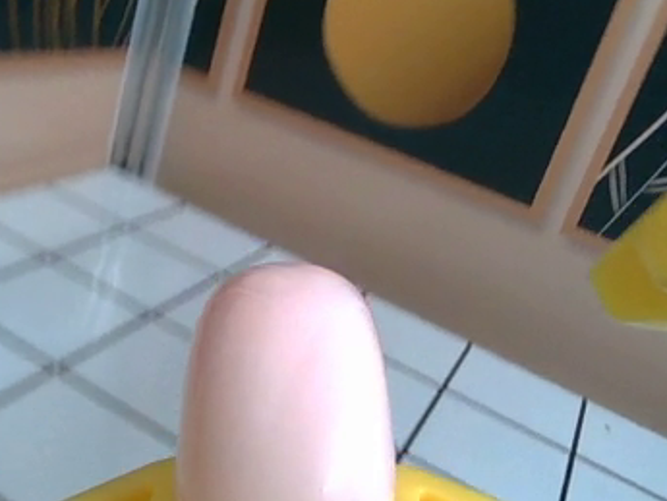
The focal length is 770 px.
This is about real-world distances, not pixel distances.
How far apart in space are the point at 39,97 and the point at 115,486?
0.67 m

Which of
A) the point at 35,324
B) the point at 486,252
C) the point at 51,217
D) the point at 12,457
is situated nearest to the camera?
the point at 12,457

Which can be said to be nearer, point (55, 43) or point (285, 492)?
point (285, 492)

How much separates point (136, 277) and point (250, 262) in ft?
0.39

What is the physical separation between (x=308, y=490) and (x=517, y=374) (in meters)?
0.60

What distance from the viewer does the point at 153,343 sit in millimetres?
518

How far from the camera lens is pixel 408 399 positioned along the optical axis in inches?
21.94

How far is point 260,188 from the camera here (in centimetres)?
79.4

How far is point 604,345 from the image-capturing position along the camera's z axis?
0.70 m

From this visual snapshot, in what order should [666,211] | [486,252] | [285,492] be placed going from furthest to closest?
[486,252], [666,211], [285,492]

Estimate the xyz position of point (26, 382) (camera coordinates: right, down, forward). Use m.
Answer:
(-0.181, 0.077, 0.439)

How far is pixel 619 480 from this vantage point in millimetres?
548

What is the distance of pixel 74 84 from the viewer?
0.72 metres

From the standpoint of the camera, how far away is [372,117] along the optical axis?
73.2cm

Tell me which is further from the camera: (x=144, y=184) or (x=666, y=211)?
(x=144, y=184)

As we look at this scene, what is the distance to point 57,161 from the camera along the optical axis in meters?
0.73

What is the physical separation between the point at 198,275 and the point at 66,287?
11.5 cm

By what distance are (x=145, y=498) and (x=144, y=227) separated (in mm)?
611

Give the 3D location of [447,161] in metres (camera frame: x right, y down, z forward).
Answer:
(0.104, -0.083, 0.714)

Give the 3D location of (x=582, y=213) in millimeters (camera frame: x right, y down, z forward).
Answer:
(216, -32, 682)

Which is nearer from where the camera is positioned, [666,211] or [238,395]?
[238,395]

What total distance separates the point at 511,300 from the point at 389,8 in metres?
0.29

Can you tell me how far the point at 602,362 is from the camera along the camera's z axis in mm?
703
